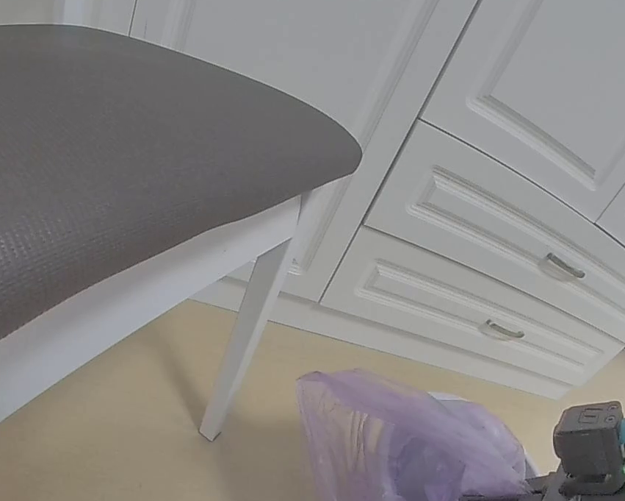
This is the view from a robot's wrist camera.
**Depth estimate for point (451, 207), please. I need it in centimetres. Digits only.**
60.7

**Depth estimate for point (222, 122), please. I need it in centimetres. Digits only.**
19.1

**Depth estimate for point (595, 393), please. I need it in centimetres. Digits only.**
108.7

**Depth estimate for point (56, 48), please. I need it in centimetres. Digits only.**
24.3

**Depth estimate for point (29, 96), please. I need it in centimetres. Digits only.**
14.6

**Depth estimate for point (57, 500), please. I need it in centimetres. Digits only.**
33.0

